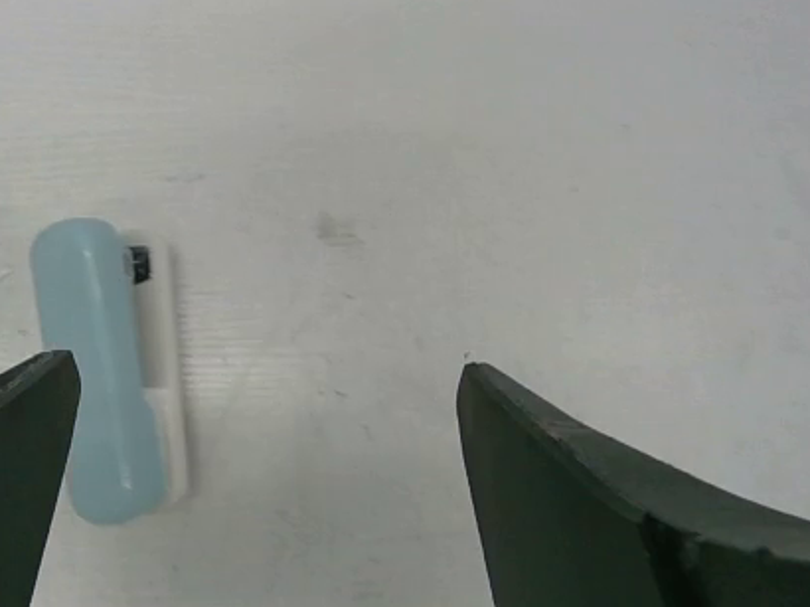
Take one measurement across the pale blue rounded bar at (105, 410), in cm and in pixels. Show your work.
True size ≈ 11.3 cm
Endpoints: (73, 220), (124, 521)
Size in the image = √((124 - 73)² + (521 - 220)²) = 305 px
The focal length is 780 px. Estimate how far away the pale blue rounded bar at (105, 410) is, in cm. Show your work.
Distance = focal length · true size / size in the image = 780 · 11.3 / 305 = 28.9 cm
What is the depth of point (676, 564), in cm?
6.5
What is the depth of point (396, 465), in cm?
30.9
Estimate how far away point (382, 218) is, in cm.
32.6
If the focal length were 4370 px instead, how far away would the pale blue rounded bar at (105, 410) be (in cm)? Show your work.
Distance = focal length · true size / size in the image = 4370 · 11.3 / 305 = 161.9 cm
